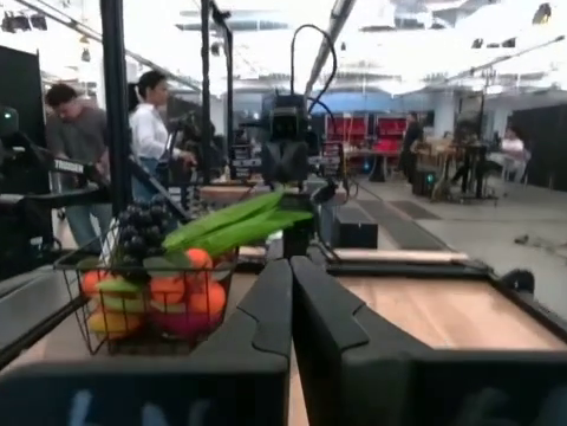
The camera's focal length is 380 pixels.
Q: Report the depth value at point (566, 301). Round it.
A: 2.7 m
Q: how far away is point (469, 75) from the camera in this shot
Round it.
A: 5.6 m
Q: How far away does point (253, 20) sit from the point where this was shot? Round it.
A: 4.6 m
